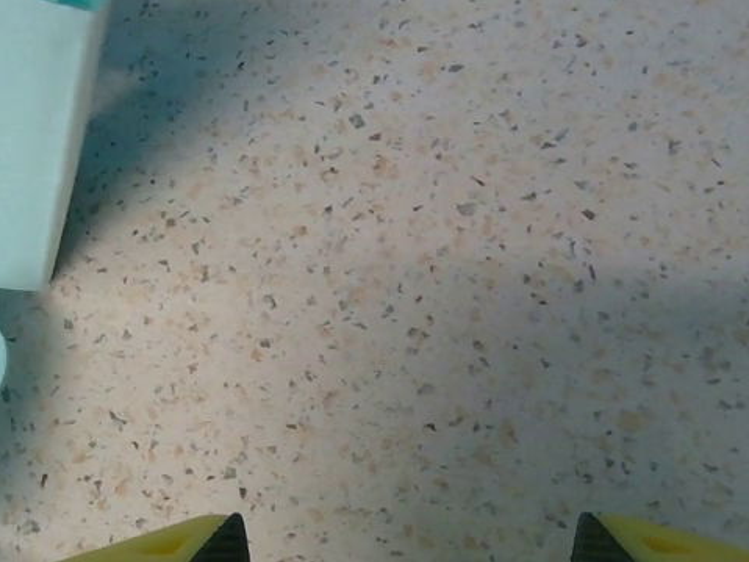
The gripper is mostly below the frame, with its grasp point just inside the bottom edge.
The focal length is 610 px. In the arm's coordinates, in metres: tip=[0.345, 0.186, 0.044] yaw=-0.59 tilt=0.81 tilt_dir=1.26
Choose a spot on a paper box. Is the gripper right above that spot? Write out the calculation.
Paper box: pixel (0, 13)
Going straight down, the gripper lands at: (457, 537)
Error right in the image: about -0.067 m
Error up in the image: about 0.091 m
Image right, in the arm's axes = (cos(yaw), sin(yaw)) = (cos(-0.59), sin(-0.59)) = (0.831, -0.556)
Image up, in the arm's axes = (-sin(yaw), cos(yaw)) = (0.556, 0.831)
Move = error right * image right + error up * image up = -0.067 * (0.831, -0.556) + 0.091 * (0.556, 0.831) = (-0.005, 0.113) m
Goal = tip + move = (0.345, 0.186) + (-0.005, 0.113) = (0.340, 0.299) m
Length of the move = sqrt((-0.005)^2 + 0.113^2) = 0.113 m
Lined up (within 0.02 m)? 0.113 >= 0.02, so no
